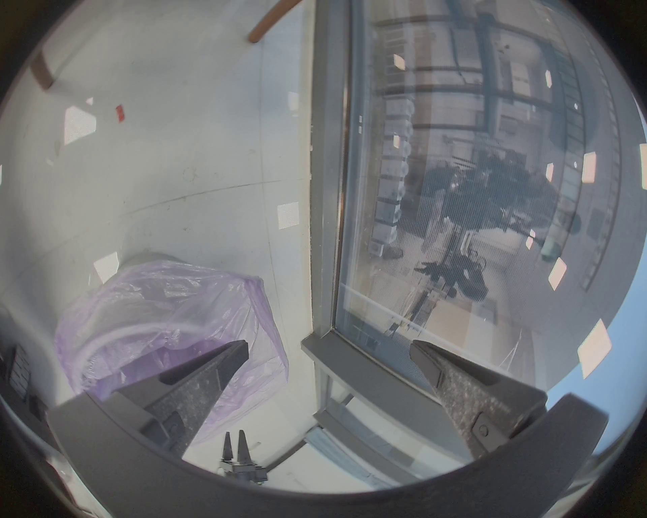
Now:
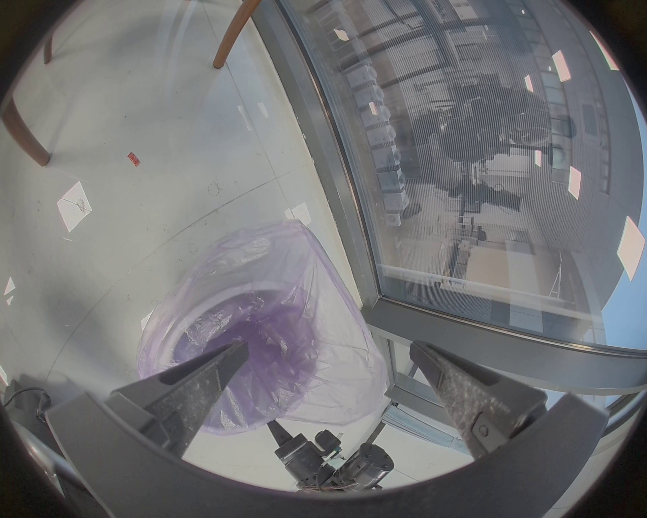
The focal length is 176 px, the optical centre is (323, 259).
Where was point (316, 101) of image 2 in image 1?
[338, 116]
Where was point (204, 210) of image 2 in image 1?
[172, 194]
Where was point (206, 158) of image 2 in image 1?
[193, 137]
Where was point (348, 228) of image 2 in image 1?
[322, 256]
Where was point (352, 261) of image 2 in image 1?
[315, 288]
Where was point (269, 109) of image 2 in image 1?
[285, 106]
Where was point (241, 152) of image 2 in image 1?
[235, 143]
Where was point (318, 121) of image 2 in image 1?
[331, 138]
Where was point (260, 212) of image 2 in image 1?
[232, 214]
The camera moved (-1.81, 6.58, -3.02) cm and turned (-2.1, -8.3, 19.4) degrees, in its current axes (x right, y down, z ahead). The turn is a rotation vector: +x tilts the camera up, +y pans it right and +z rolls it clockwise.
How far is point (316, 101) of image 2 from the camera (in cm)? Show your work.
Match in image 1: (338, 116)
Lens distortion: too large to triangulate
Depth by eye ≈ 41.8 cm
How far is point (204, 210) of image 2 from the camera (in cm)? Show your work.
Match in image 1: (172, 194)
Lens distortion: too large to triangulate
Depth by eye ≈ 31.6 cm
